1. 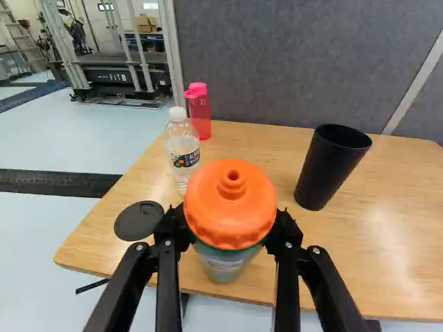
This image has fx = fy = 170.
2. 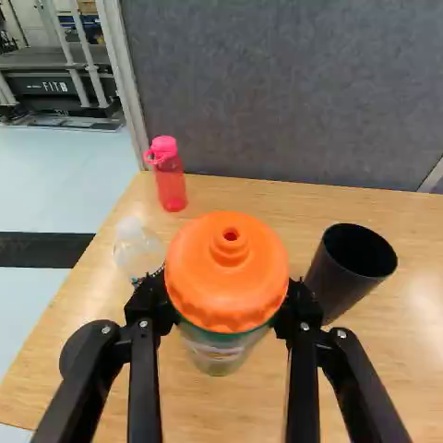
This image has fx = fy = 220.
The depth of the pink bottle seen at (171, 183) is 0.495 meters.
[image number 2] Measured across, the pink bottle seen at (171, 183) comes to 0.062 meters.
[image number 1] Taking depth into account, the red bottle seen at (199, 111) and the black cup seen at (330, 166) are 0.388 meters apart.
